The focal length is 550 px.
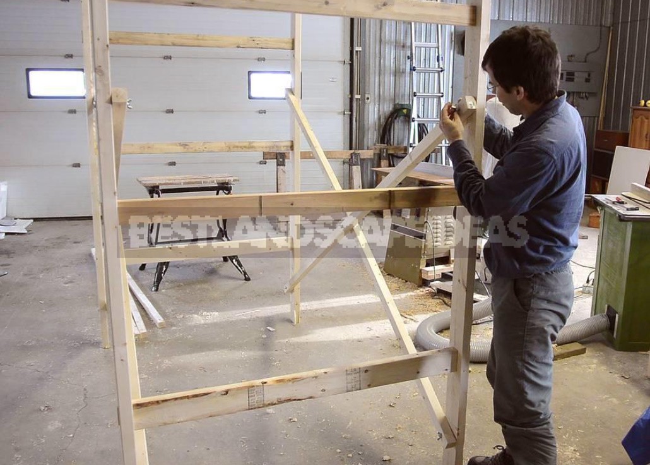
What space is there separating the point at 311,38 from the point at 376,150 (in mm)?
2047

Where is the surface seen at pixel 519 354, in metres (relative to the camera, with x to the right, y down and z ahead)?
(0.72, 0.45, 2.02)

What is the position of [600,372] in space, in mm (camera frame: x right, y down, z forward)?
(1766, 896, 3514)

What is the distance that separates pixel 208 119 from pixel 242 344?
17.8ft

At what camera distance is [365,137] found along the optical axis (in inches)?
360

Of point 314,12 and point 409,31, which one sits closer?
point 314,12

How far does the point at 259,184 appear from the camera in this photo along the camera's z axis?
891 cm

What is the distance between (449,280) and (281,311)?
68.7 inches

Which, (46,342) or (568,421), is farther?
(46,342)

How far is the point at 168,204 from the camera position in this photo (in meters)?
1.80

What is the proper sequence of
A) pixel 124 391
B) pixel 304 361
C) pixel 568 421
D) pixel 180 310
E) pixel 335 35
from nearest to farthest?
pixel 124 391
pixel 568 421
pixel 304 361
pixel 180 310
pixel 335 35

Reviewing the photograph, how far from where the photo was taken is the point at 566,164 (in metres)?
1.80

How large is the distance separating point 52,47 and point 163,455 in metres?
7.25

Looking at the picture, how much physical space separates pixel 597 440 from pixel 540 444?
933mm

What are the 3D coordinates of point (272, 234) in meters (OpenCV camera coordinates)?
(-0.70, 0.03, 7.41)

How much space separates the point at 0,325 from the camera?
13.7 feet

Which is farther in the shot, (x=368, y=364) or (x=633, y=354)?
(x=633, y=354)

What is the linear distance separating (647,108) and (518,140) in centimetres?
715

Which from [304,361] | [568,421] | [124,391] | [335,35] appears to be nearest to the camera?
[124,391]

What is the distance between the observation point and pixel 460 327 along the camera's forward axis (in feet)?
7.30

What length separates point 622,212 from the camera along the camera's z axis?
11.9ft

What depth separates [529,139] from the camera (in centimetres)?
179

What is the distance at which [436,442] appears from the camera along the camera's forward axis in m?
2.75
